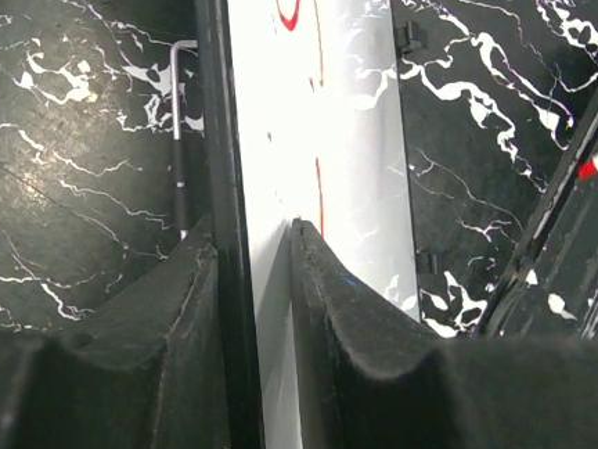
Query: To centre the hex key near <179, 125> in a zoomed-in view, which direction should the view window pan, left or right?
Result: Left.
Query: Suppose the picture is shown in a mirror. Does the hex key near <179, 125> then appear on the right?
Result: Yes.
